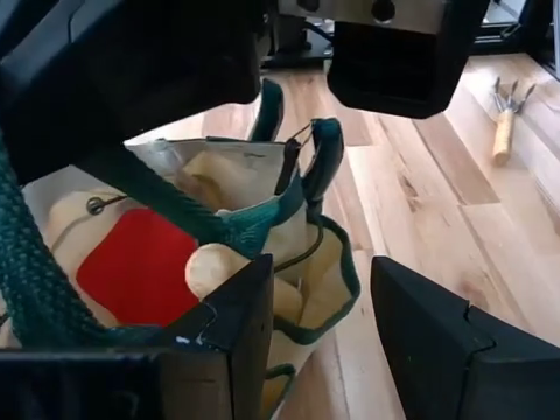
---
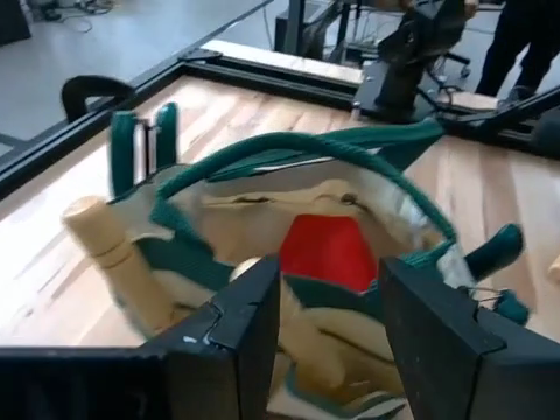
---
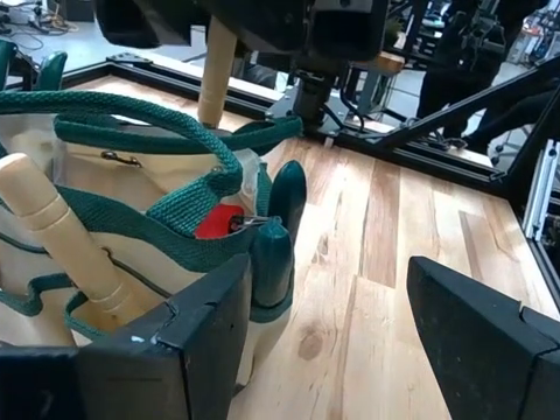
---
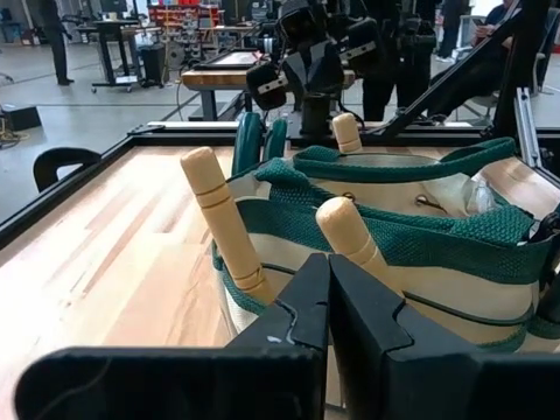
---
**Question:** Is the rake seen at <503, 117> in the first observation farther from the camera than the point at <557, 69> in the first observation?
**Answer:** nope

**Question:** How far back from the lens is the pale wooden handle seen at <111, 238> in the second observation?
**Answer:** 154 millimeters

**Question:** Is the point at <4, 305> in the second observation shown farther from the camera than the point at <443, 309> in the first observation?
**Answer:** yep

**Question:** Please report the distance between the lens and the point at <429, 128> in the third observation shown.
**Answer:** 595 millimeters

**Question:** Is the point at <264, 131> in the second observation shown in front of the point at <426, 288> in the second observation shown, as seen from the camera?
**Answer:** nope

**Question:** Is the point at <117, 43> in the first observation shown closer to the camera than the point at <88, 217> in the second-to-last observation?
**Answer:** yep

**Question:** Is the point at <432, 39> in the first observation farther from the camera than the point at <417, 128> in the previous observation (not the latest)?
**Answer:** nope

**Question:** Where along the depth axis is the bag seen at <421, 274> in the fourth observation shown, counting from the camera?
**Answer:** 171 millimeters

